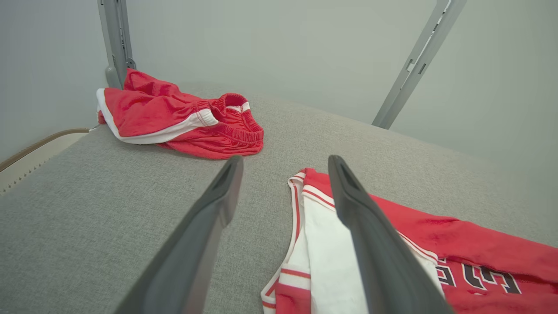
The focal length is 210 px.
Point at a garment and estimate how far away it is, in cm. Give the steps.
Position in the image: (208, 127)
Endpoints: (97, 98), (263, 137)
Size in pixels = √((263 − 97)² + (137 − 98)²) = 171 px
Actual size ≈ 25.3 cm
Distance = focal length × actual size ÷ size in pixels = 210 × 25.3 ÷ 171 = 31.1 cm
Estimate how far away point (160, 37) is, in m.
0.752
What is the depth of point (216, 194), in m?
0.080
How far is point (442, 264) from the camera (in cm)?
24.1
